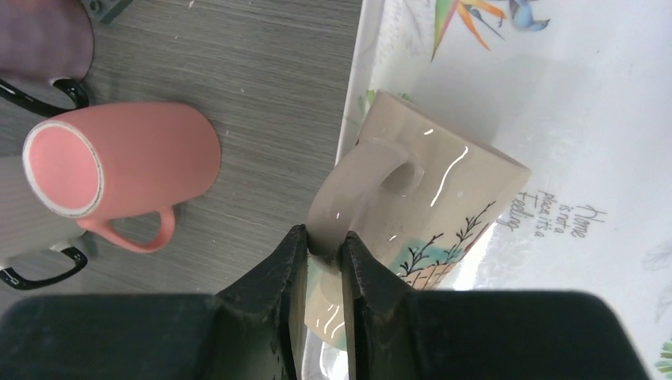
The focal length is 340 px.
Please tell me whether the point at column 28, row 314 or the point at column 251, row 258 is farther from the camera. the point at column 251, row 258
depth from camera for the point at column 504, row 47 8.4 inches
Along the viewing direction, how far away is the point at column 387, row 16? 8.9 inches
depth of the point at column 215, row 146 10.8 inches
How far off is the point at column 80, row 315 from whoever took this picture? 1.3 inches
